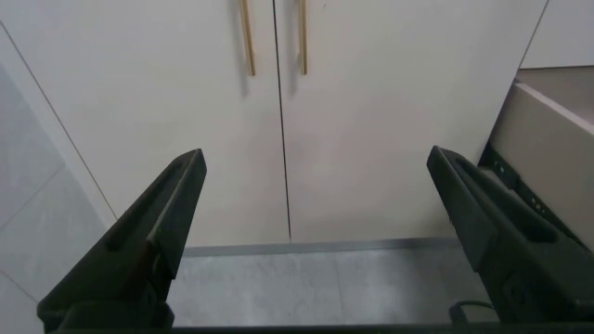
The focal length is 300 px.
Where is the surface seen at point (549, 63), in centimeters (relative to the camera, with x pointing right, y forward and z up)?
(41.6, 49.0, 17.4)

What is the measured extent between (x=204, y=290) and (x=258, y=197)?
32.4 centimetres

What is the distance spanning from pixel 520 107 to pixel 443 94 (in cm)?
13.8

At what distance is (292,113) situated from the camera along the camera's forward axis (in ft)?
1.763

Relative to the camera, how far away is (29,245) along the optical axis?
0.515m

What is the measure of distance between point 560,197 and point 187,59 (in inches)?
23.84

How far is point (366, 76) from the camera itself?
497 millimetres

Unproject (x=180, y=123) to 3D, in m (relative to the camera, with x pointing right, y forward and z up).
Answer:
(-0.206, 0.543, 0.083)

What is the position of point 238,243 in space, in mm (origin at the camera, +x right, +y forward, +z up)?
(-141, 755, -183)

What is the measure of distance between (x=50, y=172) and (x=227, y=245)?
394 millimetres

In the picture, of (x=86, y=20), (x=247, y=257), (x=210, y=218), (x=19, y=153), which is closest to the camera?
(x=86, y=20)

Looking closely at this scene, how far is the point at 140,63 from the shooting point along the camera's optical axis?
1.562 ft

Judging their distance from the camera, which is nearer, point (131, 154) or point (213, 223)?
point (131, 154)

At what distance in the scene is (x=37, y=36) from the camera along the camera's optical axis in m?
0.449

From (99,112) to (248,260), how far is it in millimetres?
518

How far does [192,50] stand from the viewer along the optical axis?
0.465 m

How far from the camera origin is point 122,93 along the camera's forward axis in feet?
1.661

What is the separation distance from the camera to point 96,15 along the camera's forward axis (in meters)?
0.432

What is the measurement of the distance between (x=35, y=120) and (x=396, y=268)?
0.860 metres

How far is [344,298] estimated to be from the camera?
2.493 ft

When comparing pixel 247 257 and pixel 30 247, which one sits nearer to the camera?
pixel 30 247

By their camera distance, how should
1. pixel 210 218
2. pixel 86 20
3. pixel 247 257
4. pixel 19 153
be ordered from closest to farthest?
pixel 86 20, pixel 19 153, pixel 210 218, pixel 247 257

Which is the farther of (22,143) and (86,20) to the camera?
(22,143)
